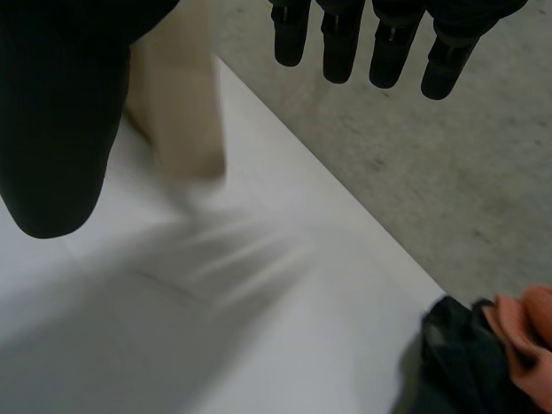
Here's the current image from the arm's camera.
Is pixel (303, 301) more in the foreground than pixel (86, 232)? Yes or no? no
How far does the camera sit from pixel (19, 303)? roughly 5.5 inches
What's the range from the camera to pixel (329, 314)? roughly 11.5 inches
8.5 inches: is pixel (540, 124) farther than that from the camera? Yes or no? yes
Which of pixel (394, 180) or pixel (118, 149) is the shorter distance from the camera? pixel (118, 149)
